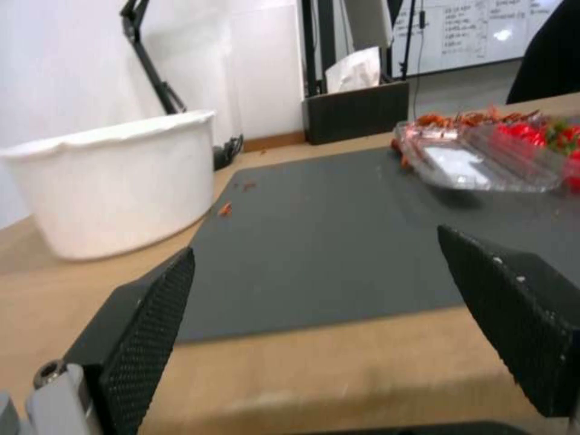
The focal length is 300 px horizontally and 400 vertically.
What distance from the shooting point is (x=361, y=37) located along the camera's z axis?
1.356 metres

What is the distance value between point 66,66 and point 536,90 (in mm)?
2037

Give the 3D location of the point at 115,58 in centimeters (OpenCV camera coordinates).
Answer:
(-39.3, -27.3, 65.8)

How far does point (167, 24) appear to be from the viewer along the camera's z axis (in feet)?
2.129

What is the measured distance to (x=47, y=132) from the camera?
691 mm

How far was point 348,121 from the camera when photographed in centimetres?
60.5

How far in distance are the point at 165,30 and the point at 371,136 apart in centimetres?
48.6

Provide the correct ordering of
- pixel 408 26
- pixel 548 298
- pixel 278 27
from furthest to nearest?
pixel 408 26 → pixel 278 27 → pixel 548 298

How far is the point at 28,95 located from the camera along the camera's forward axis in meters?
0.668

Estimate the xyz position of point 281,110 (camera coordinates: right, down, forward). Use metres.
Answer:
(-0.017, -0.186, 0.670)

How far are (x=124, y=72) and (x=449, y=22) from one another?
246.1 cm

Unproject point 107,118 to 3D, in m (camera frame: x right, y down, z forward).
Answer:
(-0.429, -0.181, 0.689)

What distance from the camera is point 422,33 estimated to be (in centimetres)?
230.2

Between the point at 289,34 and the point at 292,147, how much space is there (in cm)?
18.1

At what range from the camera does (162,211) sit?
0.973 feet

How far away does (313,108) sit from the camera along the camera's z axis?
58.3 cm

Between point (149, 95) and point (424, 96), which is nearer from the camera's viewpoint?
point (149, 95)

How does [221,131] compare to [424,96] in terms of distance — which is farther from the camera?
[424,96]

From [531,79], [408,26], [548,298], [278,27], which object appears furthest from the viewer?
[408,26]

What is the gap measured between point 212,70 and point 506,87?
9.459 ft

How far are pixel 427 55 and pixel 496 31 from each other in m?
0.547

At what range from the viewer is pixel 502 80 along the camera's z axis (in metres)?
2.547
